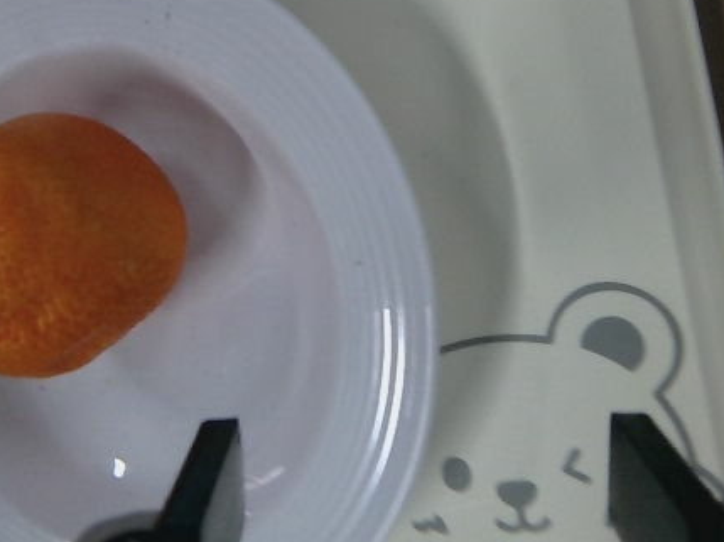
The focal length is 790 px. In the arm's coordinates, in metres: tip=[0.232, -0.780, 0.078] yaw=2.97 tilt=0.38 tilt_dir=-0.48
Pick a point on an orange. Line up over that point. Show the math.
Orange: pixel (44, 240)
Going straight down, the gripper lands at: (492, 362)
Gap right in the picture ~ -0.106 m
Gap up in the picture ~ 0.039 m
Picture right, in the arm's axes = (cos(yaw), sin(yaw)) = (cos(2.97), sin(2.97)) = (-0.985, 0.171)
Picture up, in the arm's axes = (-sin(yaw), cos(yaw)) = (-0.171, -0.985)
Move = gap right * picture right + gap up * picture up = -0.106 * (-0.985, 0.171) + 0.039 * (-0.171, -0.985) = (0.098, -0.057) m
Goal = tip + move = (0.232, -0.780) + (0.098, -0.057) = (0.330, -0.837) m
Distance to move = sqrt(0.098**2 + (-0.057)**2) = 0.113 m
Lined up before moving (within 0.02 m)? 0.113 >= 0.02, so no
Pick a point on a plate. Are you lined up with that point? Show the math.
Plate: pixel (296, 328)
Going straight down, the gripper lands at: (492, 362)
Gap right in the picture ~ -0.060 m
Gap up in the picture ~ 0.007 m
Picture right, in the arm's axes = (cos(yaw), sin(yaw)) = (cos(2.97), sin(2.97)) = (-0.985, 0.171)
Picture up, in the arm's axes = (-sin(yaw), cos(yaw)) = (-0.171, -0.985)
Move = gap right * picture right + gap up * picture up = -0.060 * (-0.985, 0.171) + 0.007 * (-0.171, -0.985) = (0.058, -0.017) m
Goal = tip + move = (0.232, -0.780) + (0.058, -0.017) = (0.290, -0.797) m
Distance to move = sqrt(0.058**2 + (-0.017)**2) = 0.060 m
Lined up (within 0.02 m)? 0.060 >= 0.02, so no
